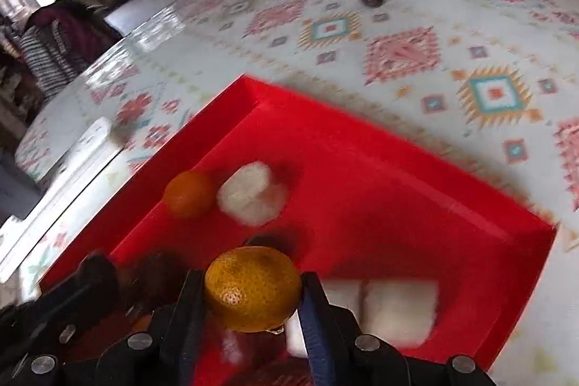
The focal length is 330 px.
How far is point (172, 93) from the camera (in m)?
0.346
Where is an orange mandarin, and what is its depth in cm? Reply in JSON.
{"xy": [252, 287], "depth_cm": 10.3}
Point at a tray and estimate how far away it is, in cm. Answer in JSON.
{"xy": [414, 189], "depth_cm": 17.5}
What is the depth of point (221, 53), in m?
0.358
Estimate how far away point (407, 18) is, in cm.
27.5
